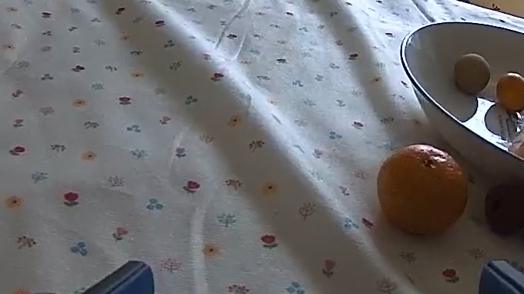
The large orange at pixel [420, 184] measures 0.04 m across.
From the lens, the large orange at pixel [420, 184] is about 0.25 m away.
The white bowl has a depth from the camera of 0.42 m.
